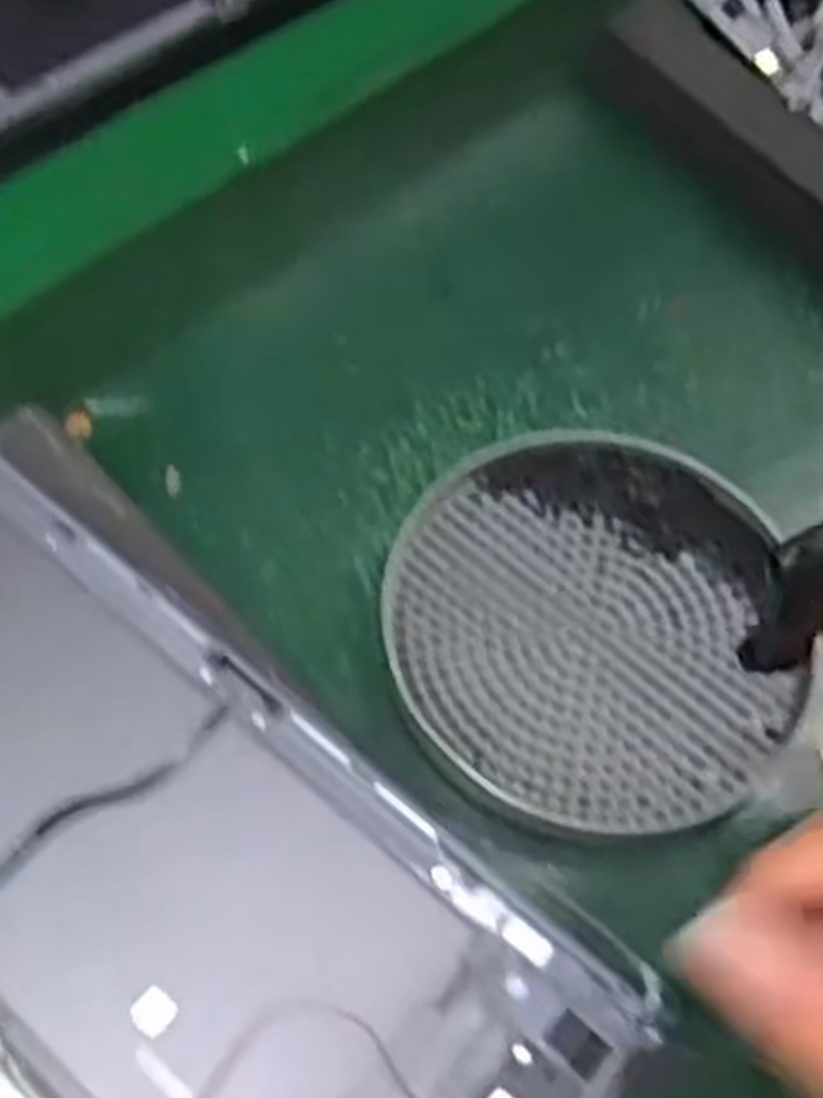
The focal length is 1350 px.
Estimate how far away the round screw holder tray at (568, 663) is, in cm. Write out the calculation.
Edge pixels: (386, 663), (806, 665)
True span ≈ 11.7 cm
Span in the image = sqrt((806 - 386)^2 + (665 - 663)^2) = 420 px
Depth = focal length * true span / span in the image = 1350 * 11.7 / 420 = 37.6 cm
